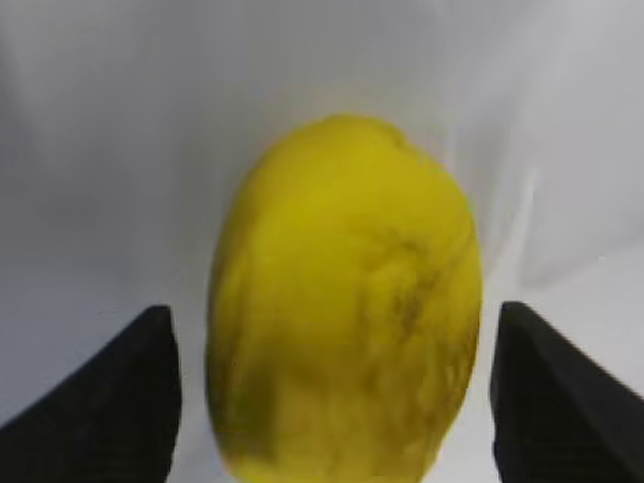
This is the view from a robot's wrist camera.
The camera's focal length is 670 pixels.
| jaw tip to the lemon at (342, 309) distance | 2.5 centimetres |
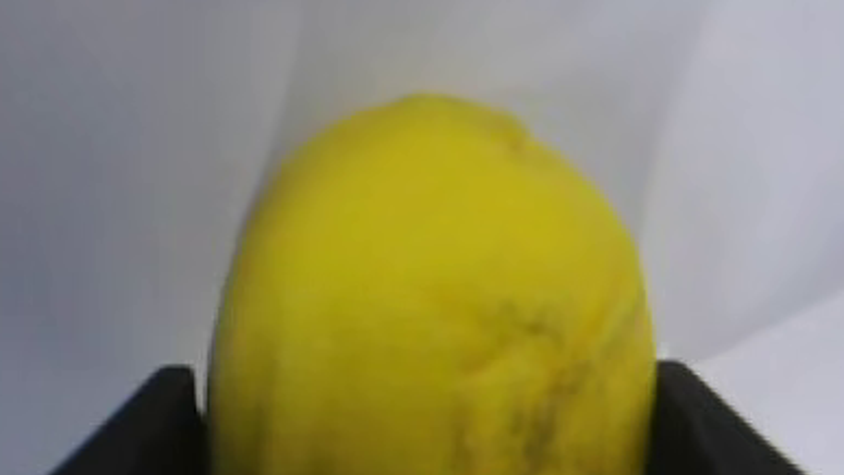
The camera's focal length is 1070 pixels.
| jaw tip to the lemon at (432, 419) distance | 2.5 centimetres |
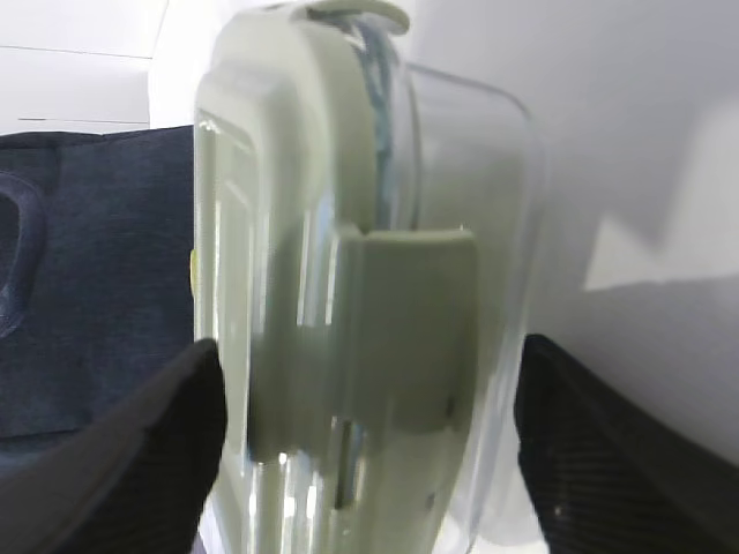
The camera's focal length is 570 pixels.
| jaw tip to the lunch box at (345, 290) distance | 3.9 centimetres |
